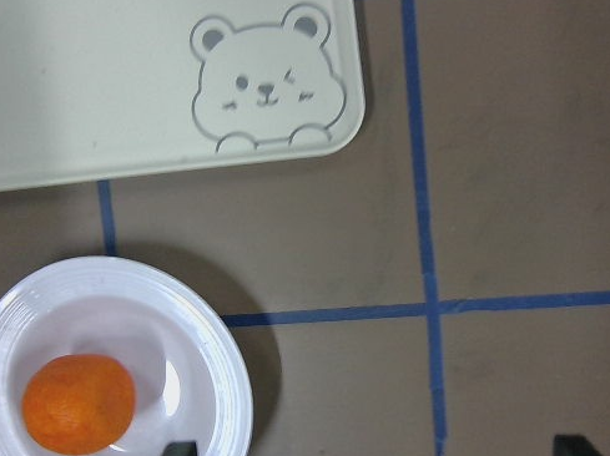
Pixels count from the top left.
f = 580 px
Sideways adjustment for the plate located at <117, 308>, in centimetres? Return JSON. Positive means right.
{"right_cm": -17.5}
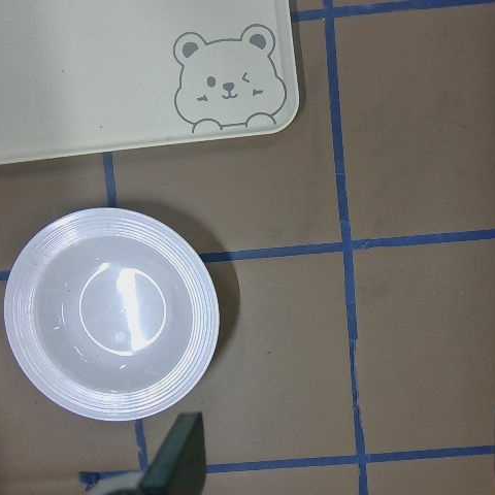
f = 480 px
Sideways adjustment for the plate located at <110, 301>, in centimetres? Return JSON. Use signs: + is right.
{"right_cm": -23.0}
